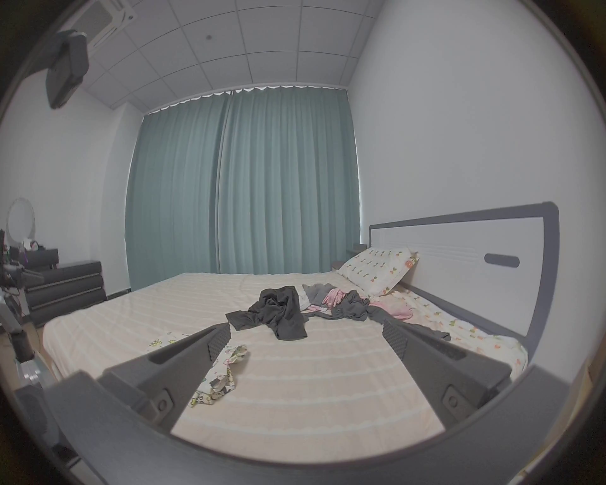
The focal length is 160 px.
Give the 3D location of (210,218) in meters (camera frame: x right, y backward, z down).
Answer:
(-1.092, -1.773, -0.298)

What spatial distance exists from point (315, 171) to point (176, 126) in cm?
214.0

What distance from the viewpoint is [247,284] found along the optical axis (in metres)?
1.194

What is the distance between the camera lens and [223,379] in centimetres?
29.2

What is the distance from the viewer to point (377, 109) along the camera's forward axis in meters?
1.169

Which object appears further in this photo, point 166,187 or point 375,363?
point 166,187

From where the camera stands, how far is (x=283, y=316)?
60.0 centimetres

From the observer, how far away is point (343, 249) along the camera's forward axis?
196.2 cm

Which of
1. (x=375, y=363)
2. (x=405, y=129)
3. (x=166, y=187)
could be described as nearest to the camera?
(x=375, y=363)

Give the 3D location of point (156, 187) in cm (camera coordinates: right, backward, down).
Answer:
(-199.5, -168.3, -76.1)

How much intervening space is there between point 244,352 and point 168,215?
7.053 ft

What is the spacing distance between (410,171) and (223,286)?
1548 mm

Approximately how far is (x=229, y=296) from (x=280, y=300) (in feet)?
1.504

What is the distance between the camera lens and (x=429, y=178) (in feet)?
2.440

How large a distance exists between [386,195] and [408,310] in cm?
98.8

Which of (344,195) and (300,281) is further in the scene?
(344,195)

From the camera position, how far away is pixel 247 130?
5.685ft

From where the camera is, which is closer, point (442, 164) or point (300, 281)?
point (442, 164)

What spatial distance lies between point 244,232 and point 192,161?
1195 mm

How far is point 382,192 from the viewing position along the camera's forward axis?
131.6 cm

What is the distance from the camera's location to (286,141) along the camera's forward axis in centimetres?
178.1

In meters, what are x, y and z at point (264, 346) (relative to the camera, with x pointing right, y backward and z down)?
(-0.127, -0.480, 0.343)

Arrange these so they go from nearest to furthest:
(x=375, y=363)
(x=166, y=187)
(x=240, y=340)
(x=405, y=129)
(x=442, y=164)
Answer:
(x=375, y=363) → (x=240, y=340) → (x=442, y=164) → (x=405, y=129) → (x=166, y=187)
